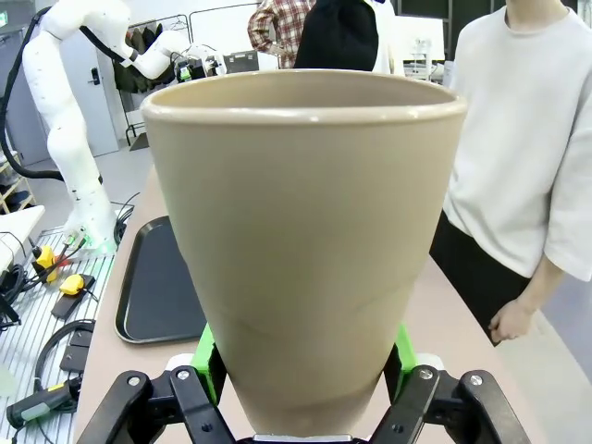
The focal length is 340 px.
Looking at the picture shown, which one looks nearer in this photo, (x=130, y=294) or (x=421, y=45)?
(x=130, y=294)

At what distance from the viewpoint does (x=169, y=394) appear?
0.296ft

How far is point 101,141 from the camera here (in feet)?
11.513

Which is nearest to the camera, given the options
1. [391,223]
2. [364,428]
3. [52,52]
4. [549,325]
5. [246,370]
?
[391,223]

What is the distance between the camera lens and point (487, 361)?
0.382m

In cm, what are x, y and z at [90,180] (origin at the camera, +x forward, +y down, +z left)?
(80.3, -14.0, 57.5)

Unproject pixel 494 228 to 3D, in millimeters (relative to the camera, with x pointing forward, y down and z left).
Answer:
(567, -6, -379)

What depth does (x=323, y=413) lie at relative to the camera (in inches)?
4.25

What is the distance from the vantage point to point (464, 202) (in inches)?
24.22

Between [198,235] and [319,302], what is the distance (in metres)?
0.030

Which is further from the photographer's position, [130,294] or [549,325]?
[549,325]

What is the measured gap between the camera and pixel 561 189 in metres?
0.450

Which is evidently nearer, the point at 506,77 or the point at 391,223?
the point at 391,223

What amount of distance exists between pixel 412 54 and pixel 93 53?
3365 mm

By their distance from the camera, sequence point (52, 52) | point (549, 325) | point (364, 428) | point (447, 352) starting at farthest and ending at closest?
point (549, 325), point (52, 52), point (447, 352), point (364, 428)

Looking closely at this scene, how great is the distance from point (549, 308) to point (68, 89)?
89.75 inches

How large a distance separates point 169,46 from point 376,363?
1085mm

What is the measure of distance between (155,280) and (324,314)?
0.553m

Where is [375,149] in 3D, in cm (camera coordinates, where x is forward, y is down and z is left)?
(5.2, -1.3, -1.3)

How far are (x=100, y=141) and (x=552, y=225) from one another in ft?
14.092

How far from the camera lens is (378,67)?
1.752 m

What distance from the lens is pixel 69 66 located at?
2.875 metres

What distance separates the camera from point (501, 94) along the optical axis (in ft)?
1.645
